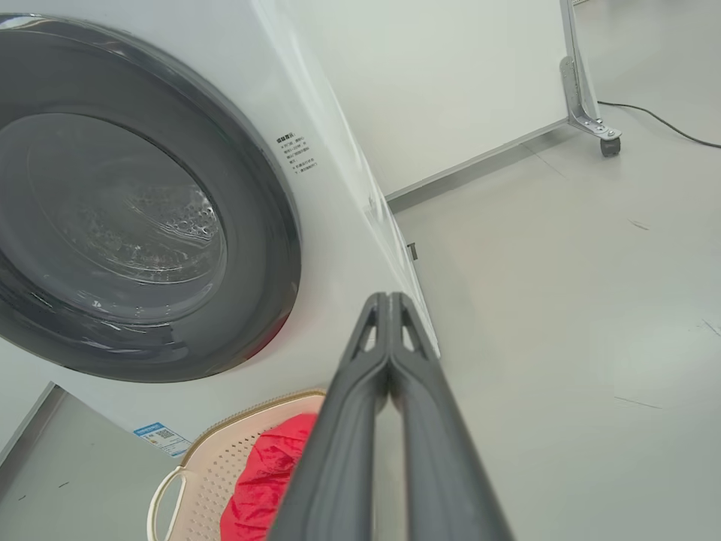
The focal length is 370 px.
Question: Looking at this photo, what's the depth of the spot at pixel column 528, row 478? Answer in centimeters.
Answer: Depth: 45.6cm.

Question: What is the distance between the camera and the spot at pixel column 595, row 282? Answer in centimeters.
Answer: Looks like 65.1cm.

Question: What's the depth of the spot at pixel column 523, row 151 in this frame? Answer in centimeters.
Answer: It's about 116.3cm away.

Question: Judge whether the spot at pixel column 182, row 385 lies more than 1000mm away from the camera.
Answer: No.

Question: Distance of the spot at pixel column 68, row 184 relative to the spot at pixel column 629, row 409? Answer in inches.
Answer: Straight line: 31.0in.

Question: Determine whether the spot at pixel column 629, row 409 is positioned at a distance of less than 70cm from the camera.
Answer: Yes.

